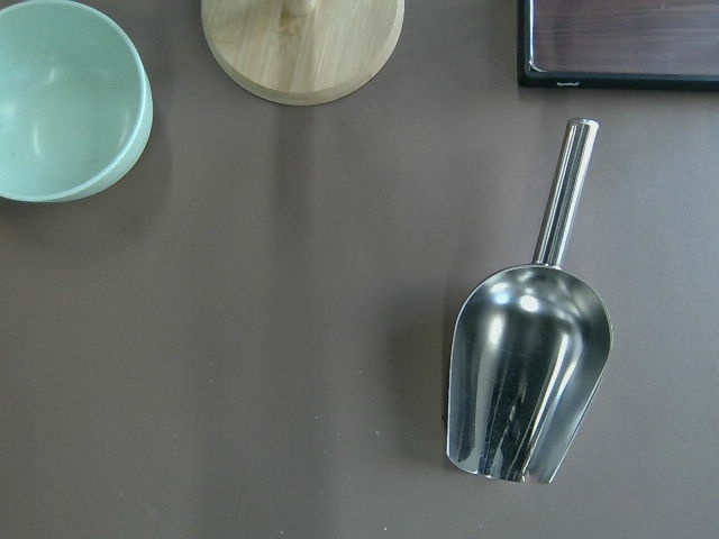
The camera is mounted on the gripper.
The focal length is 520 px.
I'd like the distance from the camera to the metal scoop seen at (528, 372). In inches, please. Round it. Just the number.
13
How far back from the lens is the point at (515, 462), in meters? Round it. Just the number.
0.34
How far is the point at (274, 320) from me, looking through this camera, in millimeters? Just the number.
368
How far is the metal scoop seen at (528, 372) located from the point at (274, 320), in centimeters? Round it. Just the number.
18
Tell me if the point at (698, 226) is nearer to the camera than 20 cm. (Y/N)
N
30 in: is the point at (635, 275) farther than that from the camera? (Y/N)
N
